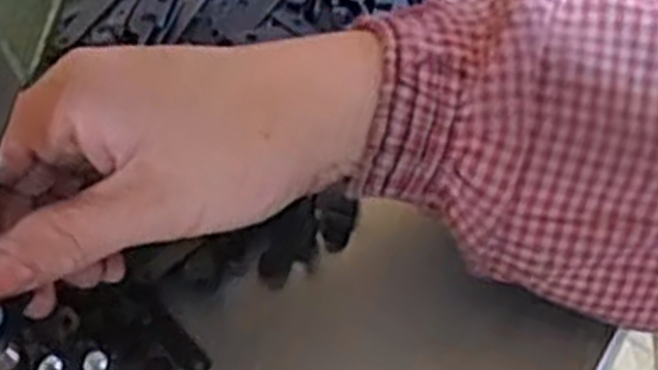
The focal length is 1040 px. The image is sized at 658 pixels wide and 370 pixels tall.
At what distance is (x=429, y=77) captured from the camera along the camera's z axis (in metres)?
0.301

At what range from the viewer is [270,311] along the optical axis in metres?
0.369

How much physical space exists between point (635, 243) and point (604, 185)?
2.2 centimetres

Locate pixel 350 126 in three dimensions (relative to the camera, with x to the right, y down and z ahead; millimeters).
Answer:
(6, -17, 301)

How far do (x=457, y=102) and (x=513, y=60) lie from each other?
0.76 inches

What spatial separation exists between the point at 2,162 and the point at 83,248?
36 millimetres

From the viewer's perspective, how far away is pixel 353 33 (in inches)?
12.60

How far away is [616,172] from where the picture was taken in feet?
1.023

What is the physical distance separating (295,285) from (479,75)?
0.112 meters

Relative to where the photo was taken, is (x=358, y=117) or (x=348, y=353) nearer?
(x=358, y=117)

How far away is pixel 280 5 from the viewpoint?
1.410 feet

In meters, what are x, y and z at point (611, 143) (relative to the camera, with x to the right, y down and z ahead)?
(0.081, -0.012, 0.309)

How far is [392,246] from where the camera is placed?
38.0 cm

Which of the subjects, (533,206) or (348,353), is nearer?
(533,206)

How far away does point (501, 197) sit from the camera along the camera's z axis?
0.305 meters

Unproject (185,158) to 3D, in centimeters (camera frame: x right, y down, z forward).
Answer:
(-4.1, -0.7, 29.2)

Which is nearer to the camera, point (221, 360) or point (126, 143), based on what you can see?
point (126, 143)

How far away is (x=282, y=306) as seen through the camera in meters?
0.369

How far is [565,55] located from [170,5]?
0.180m

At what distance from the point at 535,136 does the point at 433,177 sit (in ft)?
0.104

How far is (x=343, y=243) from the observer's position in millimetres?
386
